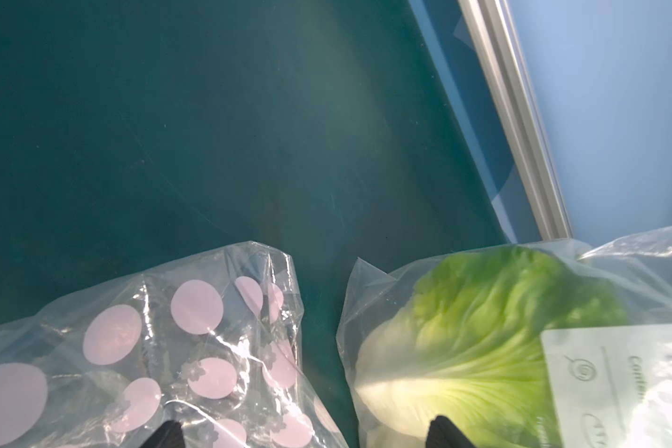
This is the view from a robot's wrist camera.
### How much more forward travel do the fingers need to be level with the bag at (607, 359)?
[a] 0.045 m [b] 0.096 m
[a]

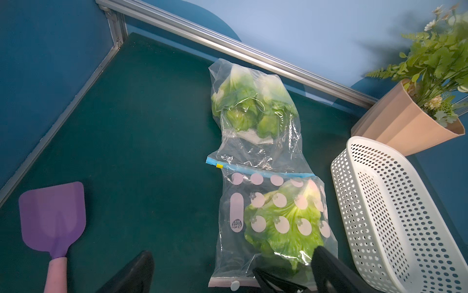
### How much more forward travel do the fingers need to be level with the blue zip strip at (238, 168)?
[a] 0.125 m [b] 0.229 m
[b]

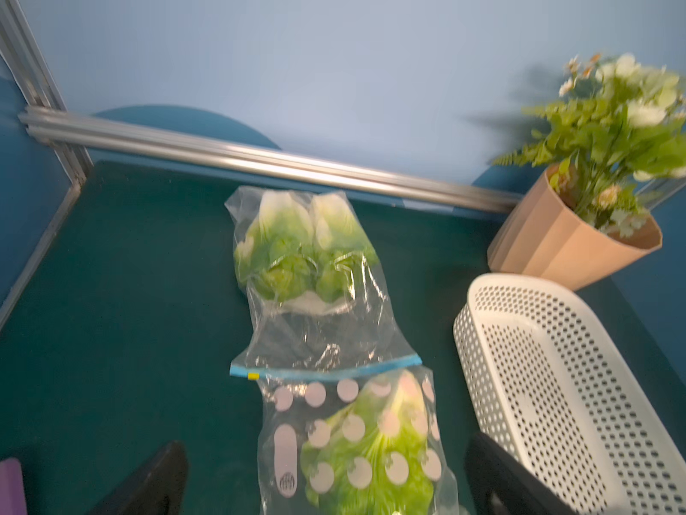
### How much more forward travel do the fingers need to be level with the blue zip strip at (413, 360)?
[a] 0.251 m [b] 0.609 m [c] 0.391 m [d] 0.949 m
[a]

